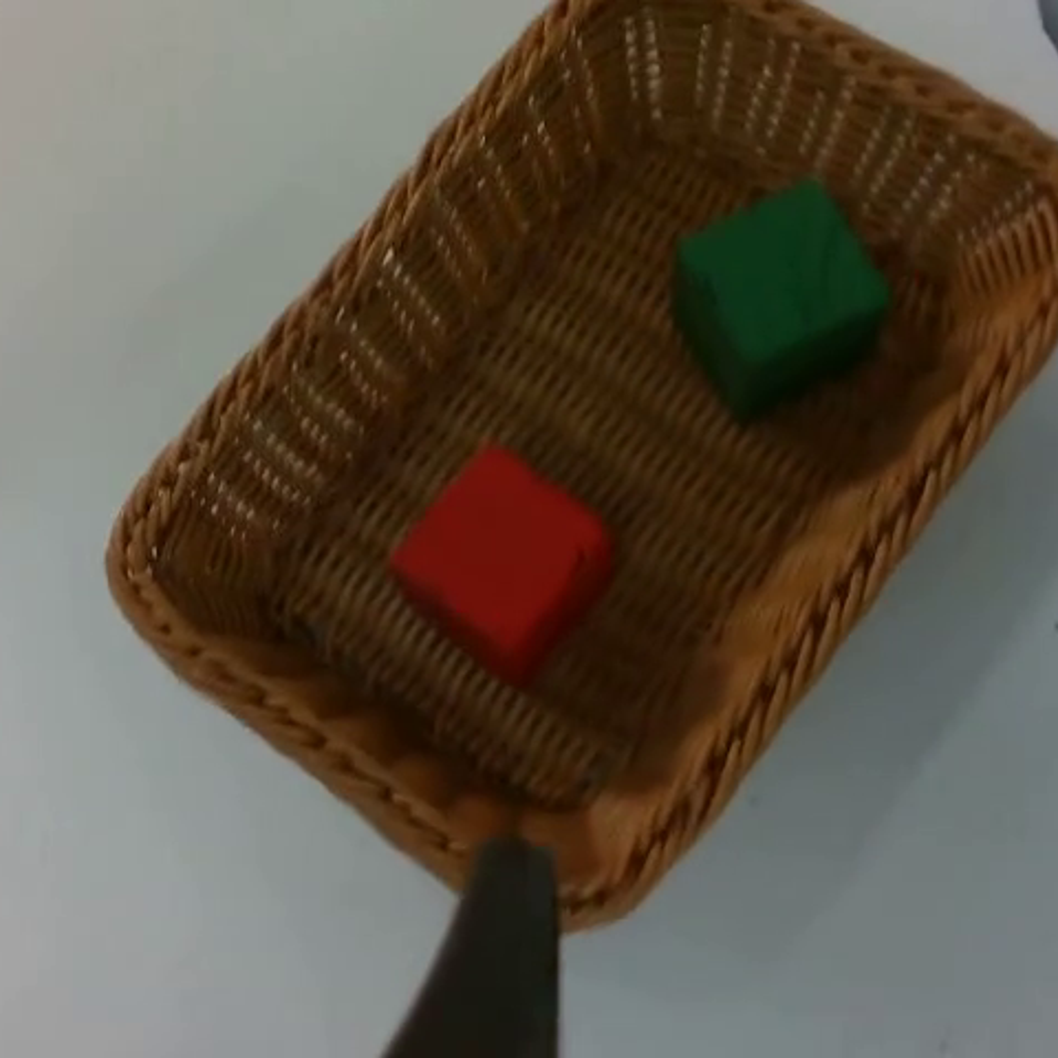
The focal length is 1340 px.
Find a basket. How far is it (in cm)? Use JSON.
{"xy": [492, 309], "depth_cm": 47.7}
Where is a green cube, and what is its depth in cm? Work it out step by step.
Position in the image: (781, 298)
Edges: (688, 343), (865, 254)
Size in the image = √((865 - 688)² + (343 - 254)²) = 198 px
Actual size ≈ 6.3 cm
Depth = focal length · actual size / size in the image = 1340 · 6.3 / 198 = 42.6 cm
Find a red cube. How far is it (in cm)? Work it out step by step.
Position in the image: (508, 560)
Edges: (434, 505), (576, 620)
Size in the image = √((576 - 434)² + (620 - 505)²) = 183 px
Actual size ≈ 5.9 cm
Depth = focal length · actual size / size in the image = 1340 · 5.9 / 183 = 43.2 cm
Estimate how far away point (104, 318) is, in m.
0.51
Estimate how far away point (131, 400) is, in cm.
49.4
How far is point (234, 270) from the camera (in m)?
0.51
